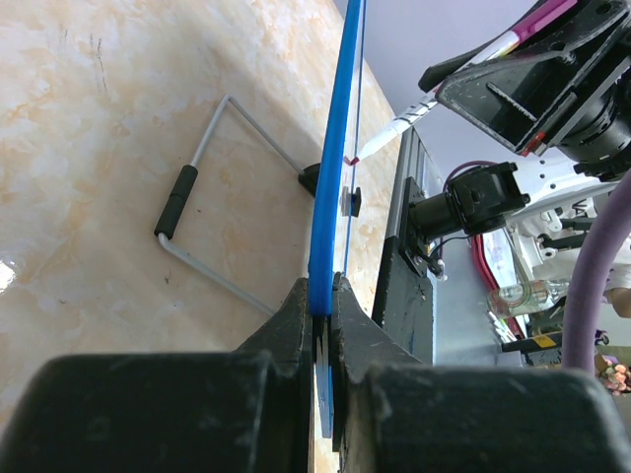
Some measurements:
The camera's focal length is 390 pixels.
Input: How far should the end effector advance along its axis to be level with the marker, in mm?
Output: around 166 mm
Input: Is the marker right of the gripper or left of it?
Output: right
